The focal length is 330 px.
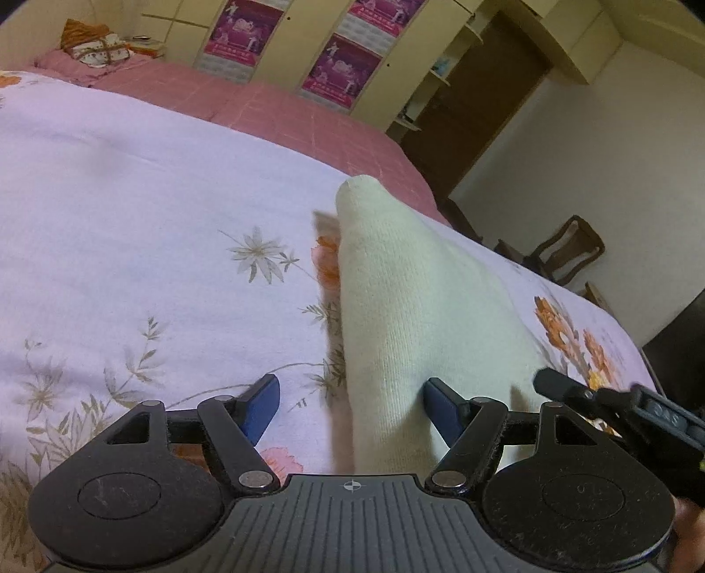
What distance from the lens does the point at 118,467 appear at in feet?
0.18

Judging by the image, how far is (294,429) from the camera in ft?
0.54

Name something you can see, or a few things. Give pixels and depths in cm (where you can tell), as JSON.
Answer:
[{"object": "dark door", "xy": [484, 102], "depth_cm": 256.3}, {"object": "floral sheet", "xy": [131, 198], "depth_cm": 18.9}, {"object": "wooden chair", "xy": [568, 251], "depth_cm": 212.3}, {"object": "pink bedspread", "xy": [264, 105], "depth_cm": 125.5}, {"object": "cream knit garment", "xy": [419, 287]}]

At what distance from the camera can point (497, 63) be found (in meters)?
2.21

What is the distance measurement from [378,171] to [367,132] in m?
0.58

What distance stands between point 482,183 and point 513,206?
545 mm

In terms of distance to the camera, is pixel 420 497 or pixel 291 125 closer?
pixel 420 497

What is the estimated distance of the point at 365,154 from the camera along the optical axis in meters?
1.42

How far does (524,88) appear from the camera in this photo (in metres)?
2.42

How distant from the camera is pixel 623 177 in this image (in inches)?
66.51

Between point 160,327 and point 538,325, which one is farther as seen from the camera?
point 538,325

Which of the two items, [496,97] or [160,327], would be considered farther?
[496,97]

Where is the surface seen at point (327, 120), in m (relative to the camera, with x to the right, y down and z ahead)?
(-0.122, -0.956, 1.509)

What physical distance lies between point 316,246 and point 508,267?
1.302ft

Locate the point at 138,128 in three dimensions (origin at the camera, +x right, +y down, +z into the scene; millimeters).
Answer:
(-200, -169, 232)

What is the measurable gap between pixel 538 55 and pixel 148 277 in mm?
3628

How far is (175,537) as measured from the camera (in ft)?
0.14

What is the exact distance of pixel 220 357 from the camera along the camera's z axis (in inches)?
6.57
